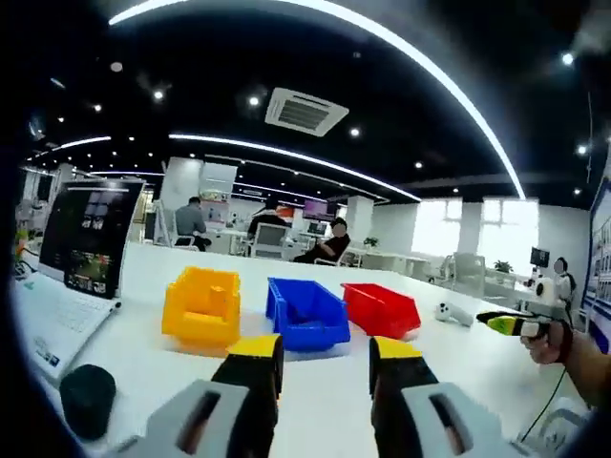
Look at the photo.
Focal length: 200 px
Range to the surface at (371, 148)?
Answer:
That's 131.6 in.
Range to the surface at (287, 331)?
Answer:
That's 10.7 in.
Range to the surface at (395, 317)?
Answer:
That's 17.0 in.
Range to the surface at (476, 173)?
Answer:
That's 117.7 in.
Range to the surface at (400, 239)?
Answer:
That's 226.8 in.
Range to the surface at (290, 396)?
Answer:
That's 7.3 in.
